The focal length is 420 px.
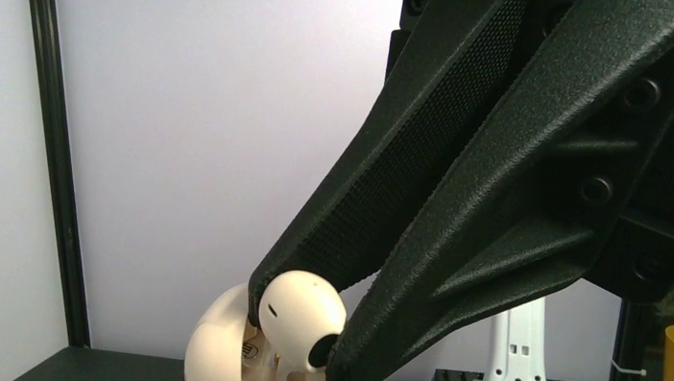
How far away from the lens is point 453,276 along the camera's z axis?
0.078 m

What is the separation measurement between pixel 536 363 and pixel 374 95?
447 millimetres

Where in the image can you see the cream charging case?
(215, 361)

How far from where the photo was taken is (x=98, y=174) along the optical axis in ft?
2.529

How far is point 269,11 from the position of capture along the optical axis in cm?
69.0

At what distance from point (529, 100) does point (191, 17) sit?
746 mm

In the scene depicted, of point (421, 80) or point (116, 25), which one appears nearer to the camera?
point (421, 80)

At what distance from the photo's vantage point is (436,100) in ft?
0.263

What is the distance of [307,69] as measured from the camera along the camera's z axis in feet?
2.272

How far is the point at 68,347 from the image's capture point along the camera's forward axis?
0.792 metres

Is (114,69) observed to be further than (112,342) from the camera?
No

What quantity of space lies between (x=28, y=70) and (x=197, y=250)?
0.432 meters

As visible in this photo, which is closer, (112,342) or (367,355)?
(367,355)

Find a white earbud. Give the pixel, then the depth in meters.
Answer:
(297, 314), 0.070 meters

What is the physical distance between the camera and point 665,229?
9.5cm

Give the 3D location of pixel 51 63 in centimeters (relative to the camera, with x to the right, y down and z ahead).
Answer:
(-51.3, -22.8, 73.4)

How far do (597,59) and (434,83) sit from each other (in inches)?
1.06

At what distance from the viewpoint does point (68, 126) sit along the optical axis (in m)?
0.766

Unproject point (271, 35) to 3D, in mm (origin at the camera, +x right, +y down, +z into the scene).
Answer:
(-109, -254, 694)
